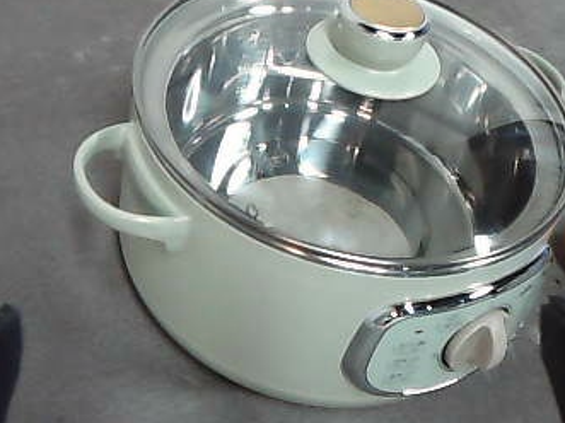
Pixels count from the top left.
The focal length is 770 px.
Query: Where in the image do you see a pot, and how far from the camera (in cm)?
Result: 287,290, 34 centimeters
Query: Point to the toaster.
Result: no toaster in view
